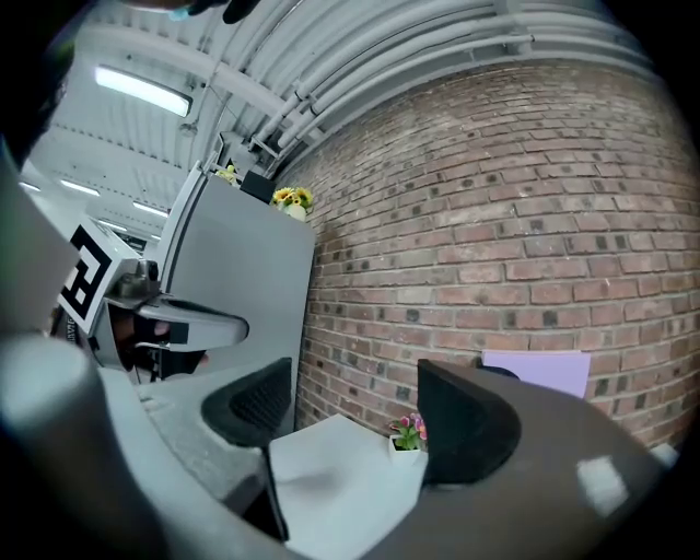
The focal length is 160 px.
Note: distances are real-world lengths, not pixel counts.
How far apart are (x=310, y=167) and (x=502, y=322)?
152.8 cm

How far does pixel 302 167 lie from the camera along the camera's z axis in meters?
1.318

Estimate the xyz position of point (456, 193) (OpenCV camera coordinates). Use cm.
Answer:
(34.4, -27.5, 44.8)

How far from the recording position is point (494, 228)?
1.185 ft

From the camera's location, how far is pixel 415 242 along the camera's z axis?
0.512m

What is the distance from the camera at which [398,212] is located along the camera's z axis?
0.576 metres

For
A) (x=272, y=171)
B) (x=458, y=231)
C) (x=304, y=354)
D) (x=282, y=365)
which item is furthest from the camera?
(x=272, y=171)

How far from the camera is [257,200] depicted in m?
0.524

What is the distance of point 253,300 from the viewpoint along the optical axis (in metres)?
0.514

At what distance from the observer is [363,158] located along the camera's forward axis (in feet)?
2.588

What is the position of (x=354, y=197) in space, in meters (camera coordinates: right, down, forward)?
(0.021, -0.388, 0.752)

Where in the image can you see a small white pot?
[404, 455]

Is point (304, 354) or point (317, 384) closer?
point (317, 384)

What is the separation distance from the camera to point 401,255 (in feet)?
1.748

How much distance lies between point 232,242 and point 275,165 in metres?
1.496

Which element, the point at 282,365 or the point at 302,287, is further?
the point at 302,287

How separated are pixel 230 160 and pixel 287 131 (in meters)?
0.700

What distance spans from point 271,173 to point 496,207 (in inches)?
78.29
